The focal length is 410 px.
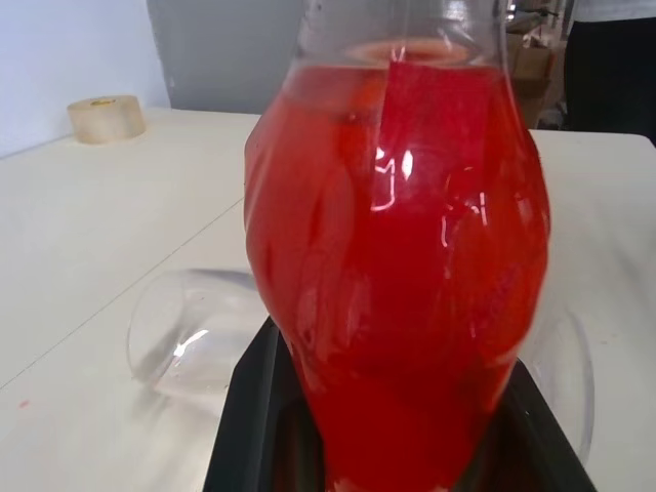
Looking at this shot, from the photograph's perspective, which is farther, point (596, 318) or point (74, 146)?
point (74, 146)

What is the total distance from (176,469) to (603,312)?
24.5 cm

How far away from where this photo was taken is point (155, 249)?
329 millimetres

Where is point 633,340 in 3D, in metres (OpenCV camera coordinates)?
(0.166, 0.051, 0.217)

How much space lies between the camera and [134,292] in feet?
0.921

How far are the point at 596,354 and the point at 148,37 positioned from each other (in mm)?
785

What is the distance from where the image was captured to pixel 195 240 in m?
0.337

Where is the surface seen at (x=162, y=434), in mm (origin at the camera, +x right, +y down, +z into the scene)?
(-79, 89, 190)

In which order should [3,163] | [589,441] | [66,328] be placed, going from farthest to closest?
1. [3,163]
2. [66,328]
3. [589,441]

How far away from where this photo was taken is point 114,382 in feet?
0.708

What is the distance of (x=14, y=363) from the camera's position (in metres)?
0.233

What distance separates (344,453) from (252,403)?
0.016 meters

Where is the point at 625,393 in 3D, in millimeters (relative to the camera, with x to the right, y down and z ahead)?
(143, 70, 191)

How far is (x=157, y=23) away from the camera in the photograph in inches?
27.20

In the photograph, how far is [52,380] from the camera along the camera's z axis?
0.220 m

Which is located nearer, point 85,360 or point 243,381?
point 243,381

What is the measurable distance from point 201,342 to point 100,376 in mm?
58

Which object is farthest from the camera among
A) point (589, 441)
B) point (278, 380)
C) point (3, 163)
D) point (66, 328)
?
point (3, 163)

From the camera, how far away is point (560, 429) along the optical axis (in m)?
0.060

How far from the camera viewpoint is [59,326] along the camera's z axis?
256 mm

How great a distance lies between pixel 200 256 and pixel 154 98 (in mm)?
543

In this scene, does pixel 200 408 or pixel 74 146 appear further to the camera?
pixel 74 146

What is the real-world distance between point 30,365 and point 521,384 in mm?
267
